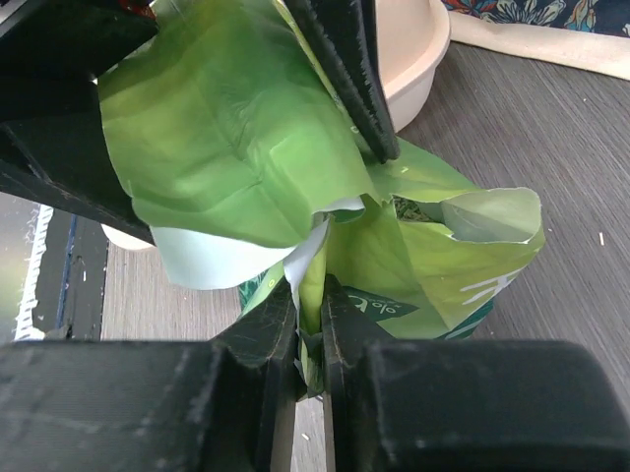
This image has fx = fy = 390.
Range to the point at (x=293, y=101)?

About 104 millimeters.

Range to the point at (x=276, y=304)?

About 106 millimeters.

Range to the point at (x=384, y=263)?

About 129 millimeters.

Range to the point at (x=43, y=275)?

About 474 millimeters.

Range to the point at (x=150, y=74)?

About 131 millimeters.

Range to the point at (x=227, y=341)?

About 80 millimeters.

